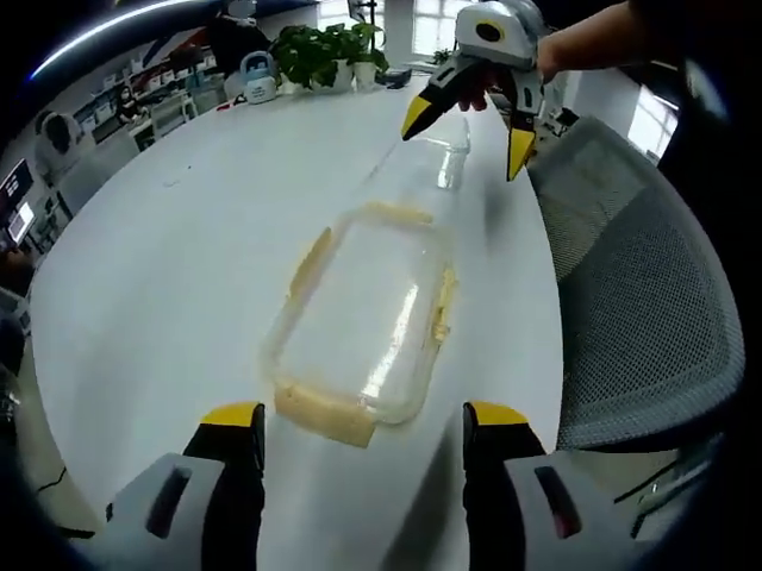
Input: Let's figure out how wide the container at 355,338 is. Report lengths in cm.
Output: approximately 11.9cm
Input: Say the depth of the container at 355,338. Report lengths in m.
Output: approximately 0.171m
